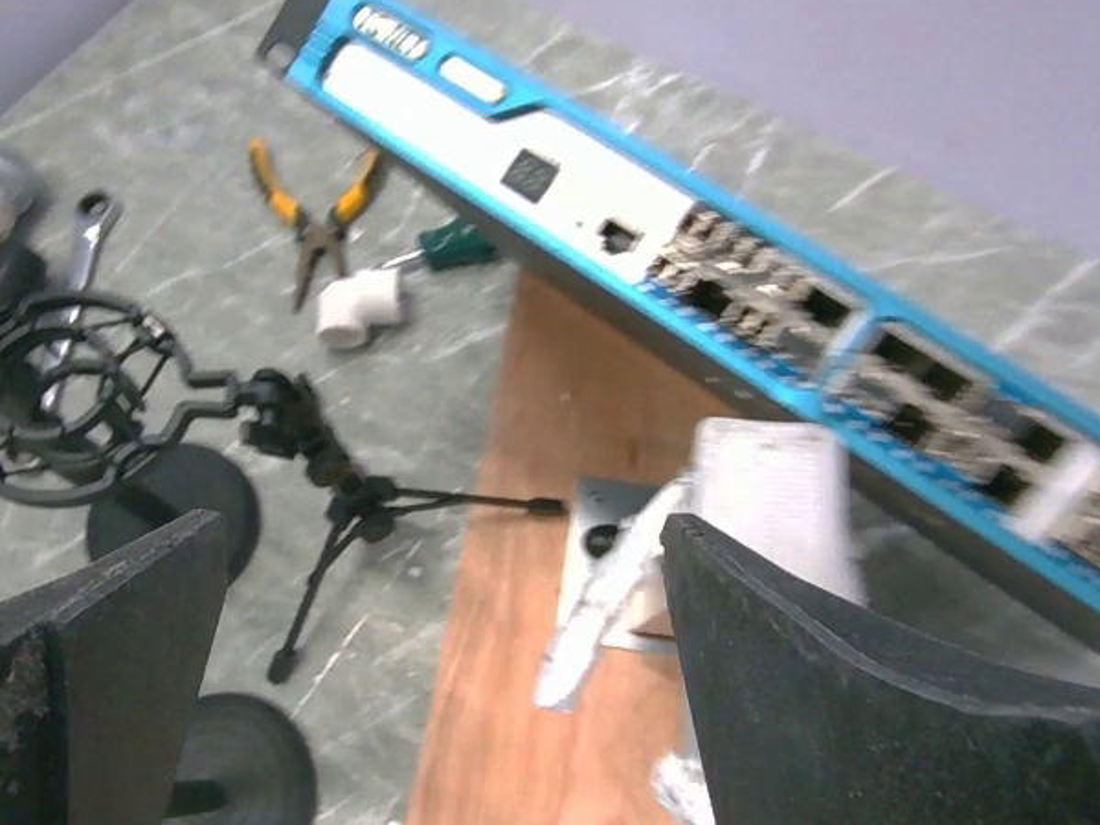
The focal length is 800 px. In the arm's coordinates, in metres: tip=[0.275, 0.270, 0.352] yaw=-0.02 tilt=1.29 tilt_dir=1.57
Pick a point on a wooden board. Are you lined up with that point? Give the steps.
Wooden board: pixel (504, 726)
Spot straight below the gripper: (503, 700)
Error right in the picture ≈ 0.000 m
Error up in the picture ≈ -0.014 m
Picture right, in the arm's axes = (cos(yaw), sin(yaw)) = (cos(-0.02), sin(-0.02)) = (1.000, -0.020)
Picture up, in the arm's axes = (-sin(yaw), cos(yaw)) = (0.020, 1.000)
Move = error right × picture right + error up × picture up = 0.000 × (1.000, -0.020) + (-0.014) × (0.020, 1.000) = (0.000, -0.014) m
Goal = tip + move = (0.275, 0.270) + (0.000, -0.014) = (0.275, 0.256) m
Length of the move = √(0.000² + (-0.014)²) = 0.014 m
Lined up (within 0.02 m)? 0.014 < 0.02, so yes
